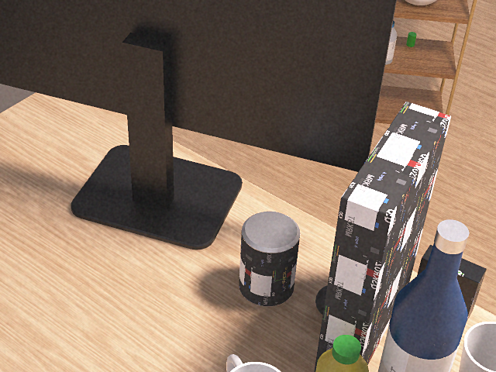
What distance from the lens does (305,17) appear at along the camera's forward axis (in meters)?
0.99

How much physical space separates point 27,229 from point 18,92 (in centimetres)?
31.0

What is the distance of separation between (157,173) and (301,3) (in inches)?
13.54

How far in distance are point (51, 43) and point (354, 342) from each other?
56.8 cm

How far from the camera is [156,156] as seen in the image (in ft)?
3.87

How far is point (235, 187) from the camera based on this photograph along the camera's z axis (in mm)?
1282

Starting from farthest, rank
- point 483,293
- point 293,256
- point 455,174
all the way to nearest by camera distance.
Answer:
point 455,174, point 483,293, point 293,256

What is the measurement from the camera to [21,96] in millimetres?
1432

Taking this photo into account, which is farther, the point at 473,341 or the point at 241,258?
the point at 241,258

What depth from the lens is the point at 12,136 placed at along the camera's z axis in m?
1.37

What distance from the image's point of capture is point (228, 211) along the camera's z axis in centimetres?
124.8

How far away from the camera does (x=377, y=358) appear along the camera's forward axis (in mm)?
1071

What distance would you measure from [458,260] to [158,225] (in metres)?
0.51

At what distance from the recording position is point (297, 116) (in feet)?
3.58

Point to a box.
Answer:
(381, 229)

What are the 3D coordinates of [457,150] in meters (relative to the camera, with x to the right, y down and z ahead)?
(0.679, -0.114, 2.775)

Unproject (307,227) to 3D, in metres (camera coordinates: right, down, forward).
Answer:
(0.086, 0.060, 1.240)

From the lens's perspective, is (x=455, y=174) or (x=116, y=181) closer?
(x=116, y=181)

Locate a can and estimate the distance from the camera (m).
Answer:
(268, 258), 1.060 m
